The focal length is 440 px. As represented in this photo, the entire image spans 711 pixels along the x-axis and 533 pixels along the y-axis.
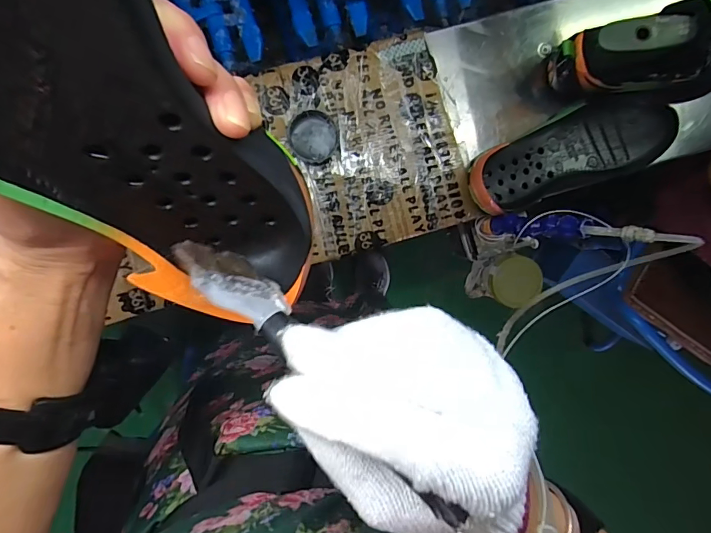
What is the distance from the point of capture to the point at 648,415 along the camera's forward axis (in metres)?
1.241

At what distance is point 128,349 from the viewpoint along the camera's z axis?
0.287m

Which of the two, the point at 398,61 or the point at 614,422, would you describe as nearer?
the point at 398,61

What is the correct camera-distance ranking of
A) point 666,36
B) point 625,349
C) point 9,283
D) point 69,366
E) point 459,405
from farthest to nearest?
point 625,349, point 666,36, point 69,366, point 9,283, point 459,405

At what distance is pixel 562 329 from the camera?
1505 mm

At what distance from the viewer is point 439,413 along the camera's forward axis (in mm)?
167

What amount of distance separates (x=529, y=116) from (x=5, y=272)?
0.560 meters

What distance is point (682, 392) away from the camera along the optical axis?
108.4cm

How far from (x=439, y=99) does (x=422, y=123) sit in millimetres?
38

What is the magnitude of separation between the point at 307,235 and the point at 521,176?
41.5cm

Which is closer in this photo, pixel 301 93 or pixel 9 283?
pixel 9 283

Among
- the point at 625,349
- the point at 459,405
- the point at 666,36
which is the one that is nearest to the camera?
the point at 459,405

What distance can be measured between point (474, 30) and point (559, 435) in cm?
159.9

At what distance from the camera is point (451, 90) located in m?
0.555

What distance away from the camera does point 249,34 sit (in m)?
0.568

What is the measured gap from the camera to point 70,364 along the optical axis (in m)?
0.243

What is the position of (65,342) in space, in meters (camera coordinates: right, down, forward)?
(-0.147, 0.039, 0.235)

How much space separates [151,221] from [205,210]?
24 millimetres

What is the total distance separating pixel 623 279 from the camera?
0.861 meters

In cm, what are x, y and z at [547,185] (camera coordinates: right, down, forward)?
(24.3, -10.3, 54.6)

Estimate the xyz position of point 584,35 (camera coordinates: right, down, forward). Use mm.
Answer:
(243, -245, 454)

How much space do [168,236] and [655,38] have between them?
0.493 m

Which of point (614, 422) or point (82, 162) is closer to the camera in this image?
point (82, 162)
